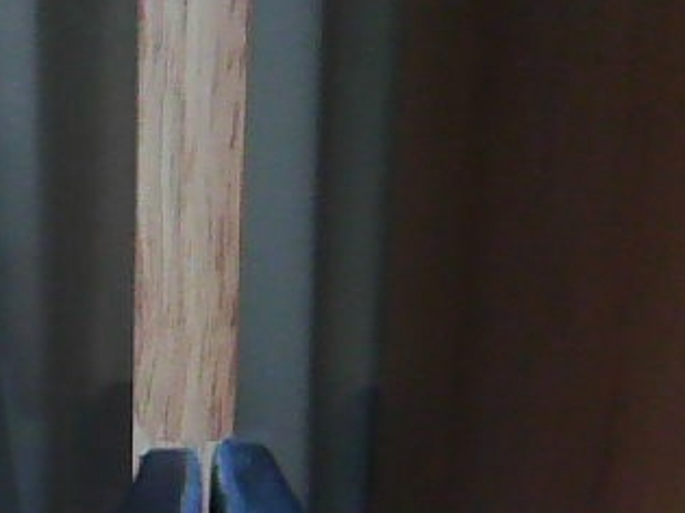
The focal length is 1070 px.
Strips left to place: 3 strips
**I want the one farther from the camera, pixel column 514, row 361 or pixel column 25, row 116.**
Probably pixel column 25, row 116.

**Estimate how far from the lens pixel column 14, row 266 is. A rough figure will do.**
Pixel column 14, row 266 sits about 58cm away.

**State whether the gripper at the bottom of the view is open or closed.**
Nearly closed

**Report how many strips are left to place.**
3 strips

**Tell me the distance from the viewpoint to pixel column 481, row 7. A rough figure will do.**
About 52cm.

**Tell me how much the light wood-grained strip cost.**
Can't tell from a photo

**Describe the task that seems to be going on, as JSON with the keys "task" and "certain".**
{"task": "gripper positioned at a pale wood-grained strip, possibly to grasp or move it", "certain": false}

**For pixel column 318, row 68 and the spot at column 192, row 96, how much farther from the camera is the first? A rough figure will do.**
About 43cm further away.

